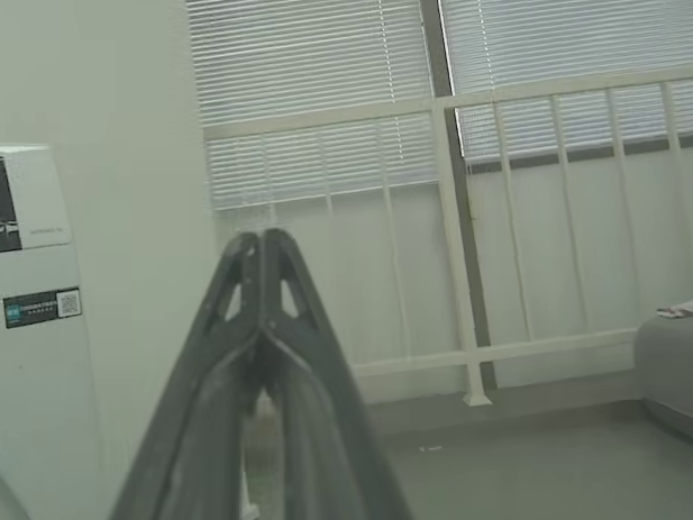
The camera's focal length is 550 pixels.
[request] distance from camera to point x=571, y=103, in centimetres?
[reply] 182.8 cm.
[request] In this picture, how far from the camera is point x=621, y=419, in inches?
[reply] 64.7 in.
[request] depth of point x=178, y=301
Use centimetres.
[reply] 125.5 cm.
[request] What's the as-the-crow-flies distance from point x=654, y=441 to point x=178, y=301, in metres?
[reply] 1.225 m.
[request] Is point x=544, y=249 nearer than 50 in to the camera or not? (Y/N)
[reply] N.
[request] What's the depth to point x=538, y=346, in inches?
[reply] 74.5 in.
